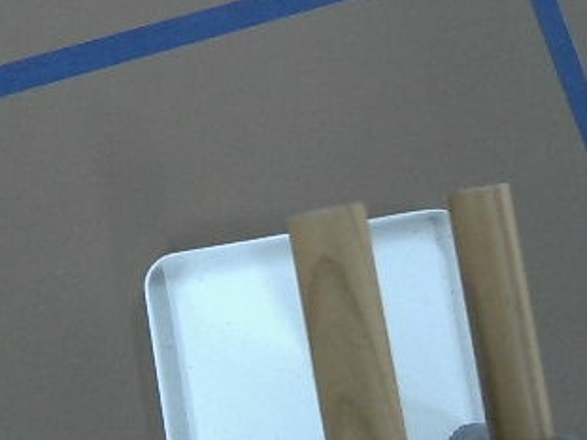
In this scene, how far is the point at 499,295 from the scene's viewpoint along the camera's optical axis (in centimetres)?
19.3

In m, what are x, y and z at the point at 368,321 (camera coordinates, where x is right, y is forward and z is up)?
(0.014, 0.159, -0.018)

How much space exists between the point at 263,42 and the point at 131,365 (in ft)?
0.38

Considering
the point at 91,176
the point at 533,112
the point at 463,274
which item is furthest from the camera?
the point at 533,112

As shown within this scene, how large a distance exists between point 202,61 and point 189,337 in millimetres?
91

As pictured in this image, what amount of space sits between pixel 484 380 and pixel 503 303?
0.058 ft

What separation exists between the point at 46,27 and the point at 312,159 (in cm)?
9.7

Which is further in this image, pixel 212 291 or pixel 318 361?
pixel 212 291

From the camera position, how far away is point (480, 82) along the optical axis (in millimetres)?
308

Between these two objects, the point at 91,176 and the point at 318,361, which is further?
the point at 91,176

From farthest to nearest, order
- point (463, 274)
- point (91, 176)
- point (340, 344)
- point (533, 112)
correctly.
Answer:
point (533, 112)
point (91, 176)
point (463, 274)
point (340, 344)

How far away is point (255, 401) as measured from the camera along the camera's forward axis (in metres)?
0.29

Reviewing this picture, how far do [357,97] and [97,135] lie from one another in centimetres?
8.8

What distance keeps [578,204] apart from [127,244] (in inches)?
6.21

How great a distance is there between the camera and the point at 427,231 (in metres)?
0.30

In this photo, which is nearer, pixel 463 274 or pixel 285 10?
pixel 463 274

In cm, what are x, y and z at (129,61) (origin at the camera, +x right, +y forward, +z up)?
(-5.4, 29.2, 5.3)

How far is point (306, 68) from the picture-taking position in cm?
30.0

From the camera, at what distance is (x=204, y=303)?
28.8 cm

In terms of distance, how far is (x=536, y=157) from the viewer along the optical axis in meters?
0.31

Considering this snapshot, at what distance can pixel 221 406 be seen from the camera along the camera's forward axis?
0.29 m

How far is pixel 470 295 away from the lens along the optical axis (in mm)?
197

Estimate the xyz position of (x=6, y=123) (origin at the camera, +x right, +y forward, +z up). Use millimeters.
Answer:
(-91, 285, 31)
